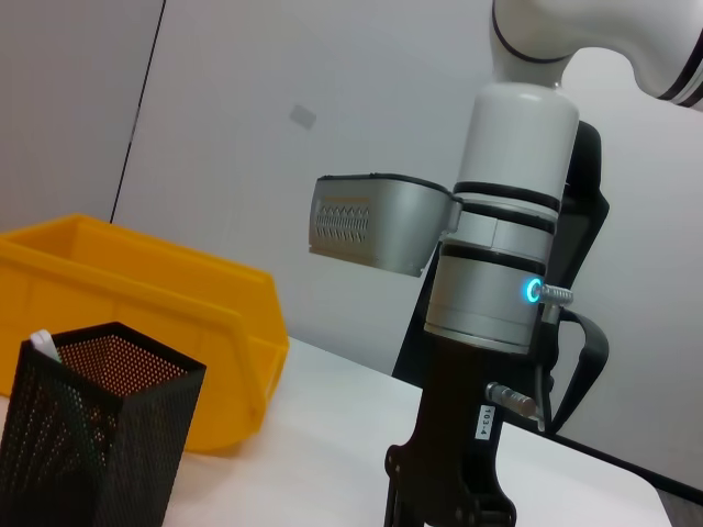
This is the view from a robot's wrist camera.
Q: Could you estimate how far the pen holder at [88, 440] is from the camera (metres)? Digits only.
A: 0.33
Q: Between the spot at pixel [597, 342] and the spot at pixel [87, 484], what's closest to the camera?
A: spot at pixel [87, 484]
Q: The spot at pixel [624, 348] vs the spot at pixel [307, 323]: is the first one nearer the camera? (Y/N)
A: N
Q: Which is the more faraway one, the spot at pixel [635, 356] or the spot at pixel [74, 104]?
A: spot at pixel [635, 356]
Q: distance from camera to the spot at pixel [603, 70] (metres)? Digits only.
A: 2.32
